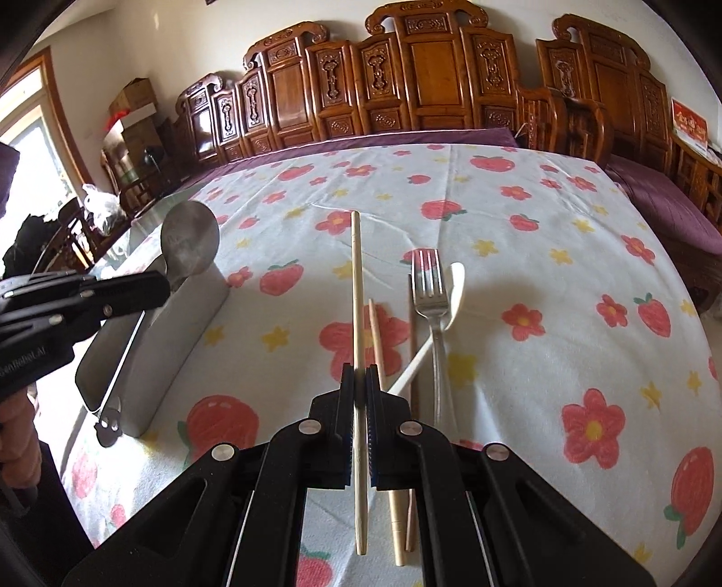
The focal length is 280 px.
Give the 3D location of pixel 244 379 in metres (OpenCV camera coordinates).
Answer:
(-0.093, 0.060, 0.205)

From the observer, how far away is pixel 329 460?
0.228ft

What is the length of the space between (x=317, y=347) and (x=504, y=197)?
29.4 cm

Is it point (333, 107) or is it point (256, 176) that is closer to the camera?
point (256, 176)

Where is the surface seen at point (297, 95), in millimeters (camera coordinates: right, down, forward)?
(-301, -1021, 1051)

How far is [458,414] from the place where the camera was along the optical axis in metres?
0.15

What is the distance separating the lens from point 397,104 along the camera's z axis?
0.95 metres

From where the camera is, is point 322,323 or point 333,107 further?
point 333,107

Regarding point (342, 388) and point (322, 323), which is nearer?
point (342, 388)

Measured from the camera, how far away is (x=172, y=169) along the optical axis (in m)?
1.46

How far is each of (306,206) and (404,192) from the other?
0.469 feet

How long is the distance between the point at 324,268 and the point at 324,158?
396mm

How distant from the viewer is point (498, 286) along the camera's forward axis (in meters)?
0.21

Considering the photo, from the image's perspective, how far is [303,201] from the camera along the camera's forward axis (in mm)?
405

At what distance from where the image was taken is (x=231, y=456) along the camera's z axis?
0.06 m

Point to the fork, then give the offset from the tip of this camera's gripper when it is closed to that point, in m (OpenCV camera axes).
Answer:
(429, 289), offset (0.056, -0.049, 0.092)

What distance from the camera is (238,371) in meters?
0.21

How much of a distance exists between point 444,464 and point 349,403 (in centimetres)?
4.1
